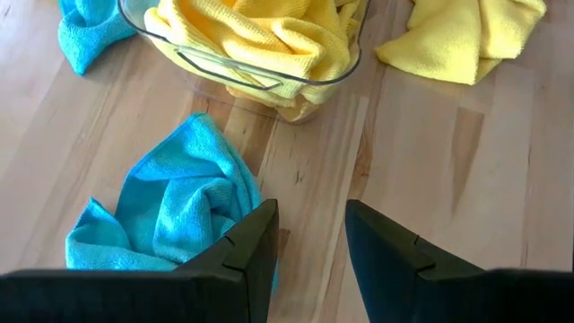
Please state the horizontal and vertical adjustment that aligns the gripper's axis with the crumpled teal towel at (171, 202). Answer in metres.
left: 0.108 m / down: 0.056 m
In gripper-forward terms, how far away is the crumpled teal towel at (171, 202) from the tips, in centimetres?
11.8 cm
